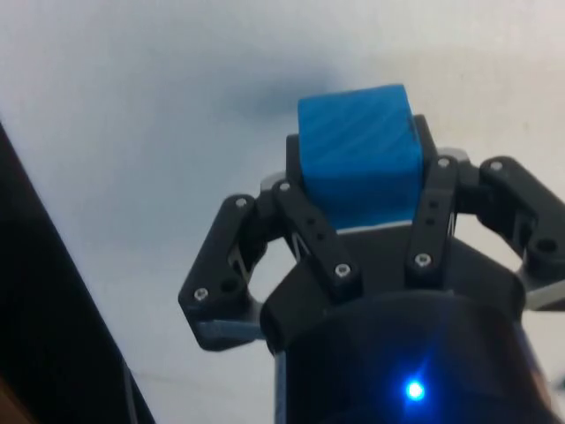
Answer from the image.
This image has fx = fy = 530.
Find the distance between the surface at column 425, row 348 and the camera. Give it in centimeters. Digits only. 10.8
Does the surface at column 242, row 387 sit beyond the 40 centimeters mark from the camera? Yes
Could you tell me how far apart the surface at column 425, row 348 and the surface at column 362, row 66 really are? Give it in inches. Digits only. 8.9
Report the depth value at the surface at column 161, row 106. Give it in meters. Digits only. 0.327
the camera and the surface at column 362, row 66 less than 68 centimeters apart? Yes
